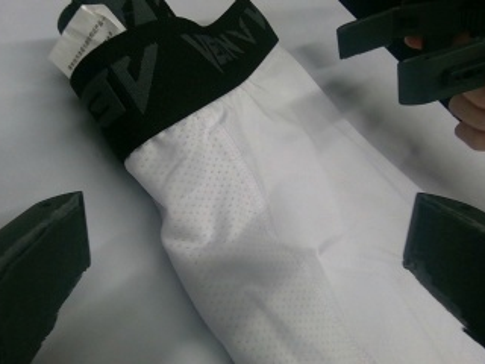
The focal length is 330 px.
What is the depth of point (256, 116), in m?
0.170
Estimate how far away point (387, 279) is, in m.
0.175
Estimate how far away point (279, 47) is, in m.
0.212
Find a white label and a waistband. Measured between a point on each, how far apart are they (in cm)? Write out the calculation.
White label: pixel (82, 34), depth ≈ 11.6 cm
Waistband: pixel (170, 69), depth ≈ 11.9 cm
Offset in the image plane ≈ 3.3 cm
Depth offset = 11.9 - 11.6 = 0.3 cm
Total distance = √(offset in the image plane² + depth offset²) = √(3.3² + 0.3²) = 3.3 cm
